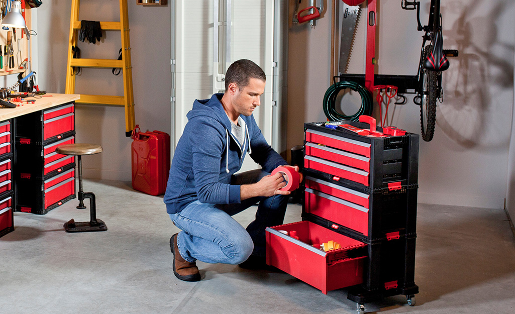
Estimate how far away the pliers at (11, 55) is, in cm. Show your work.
Edges: (11, 42), (11, 68)
Physical span parallel to the image plane ≈ 21.3 cm
Apparent span = 68 − 42 = 26 px
Focal length ≈ 570 px
Distance = focal length × physical span / apparent span = 570 × 21.3 / 26 = 467.0 cm
